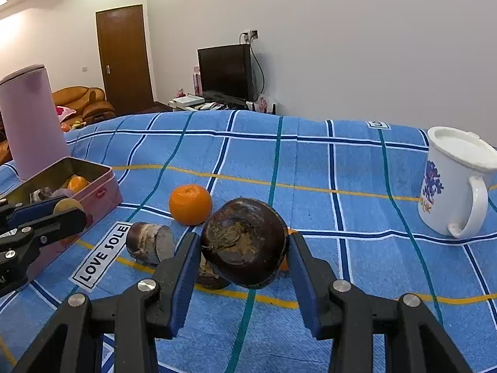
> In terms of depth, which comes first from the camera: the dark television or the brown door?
dark television
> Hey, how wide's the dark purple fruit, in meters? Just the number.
0.04
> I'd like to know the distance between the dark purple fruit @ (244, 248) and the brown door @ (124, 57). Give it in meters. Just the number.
4.57
